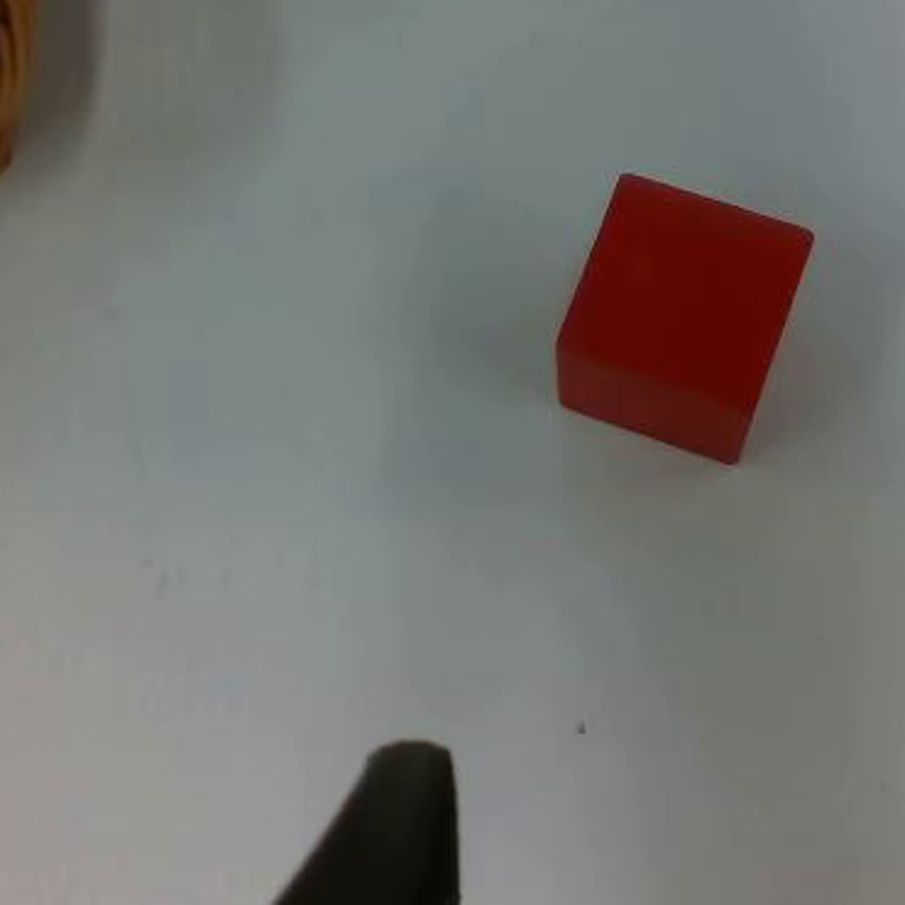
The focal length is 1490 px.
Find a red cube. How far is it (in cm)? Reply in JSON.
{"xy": [678, 314], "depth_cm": 34.4}
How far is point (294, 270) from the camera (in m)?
0.40
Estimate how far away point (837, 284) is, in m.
0.40
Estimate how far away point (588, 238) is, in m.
0.40
